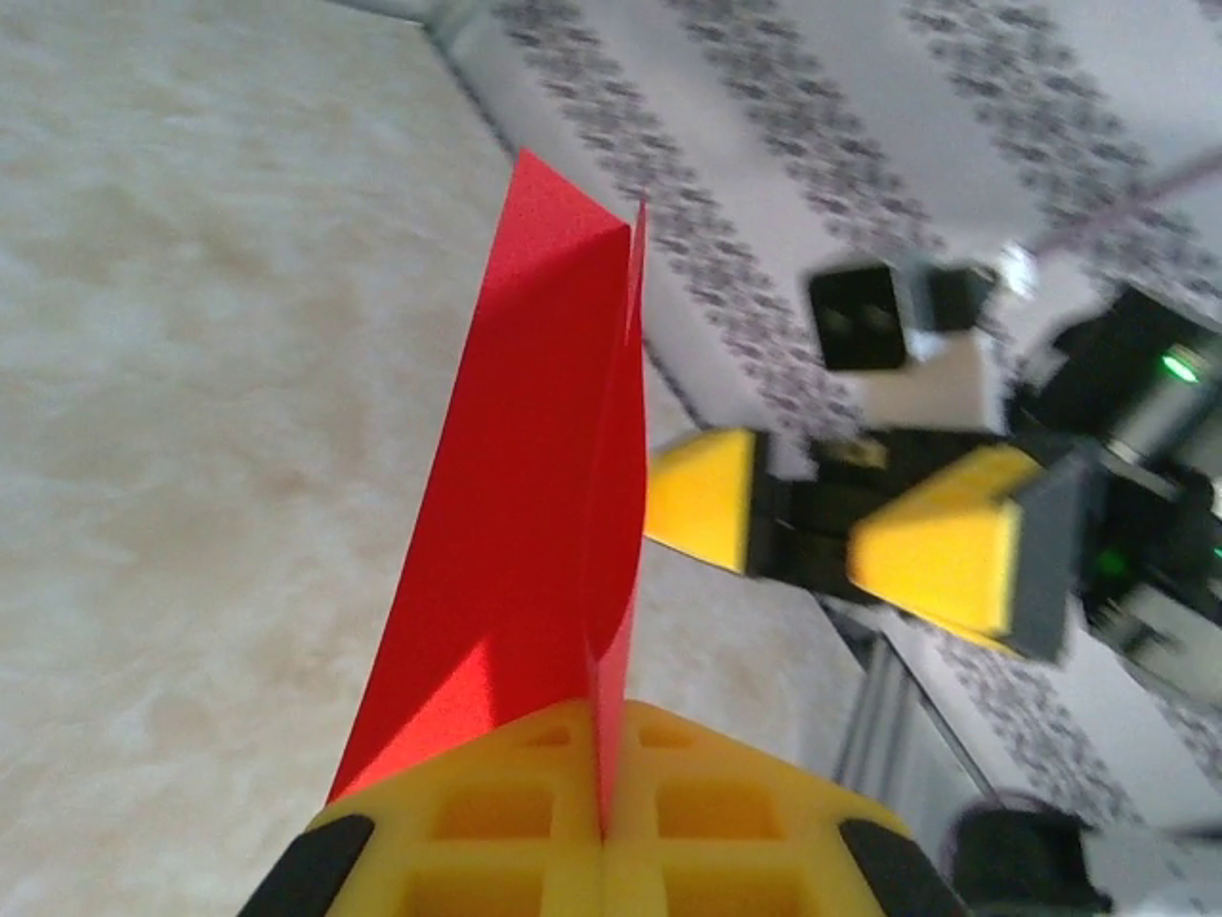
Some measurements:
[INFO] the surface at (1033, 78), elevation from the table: 35 centimetres
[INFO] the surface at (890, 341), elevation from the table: 24 centimetres
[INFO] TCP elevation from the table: 22 centimetres
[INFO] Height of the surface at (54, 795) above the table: 0 centimetres
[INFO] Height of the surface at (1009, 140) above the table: 31 centimetres
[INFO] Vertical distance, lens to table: 29 centimetres
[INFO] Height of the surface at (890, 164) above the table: 24 centimetres
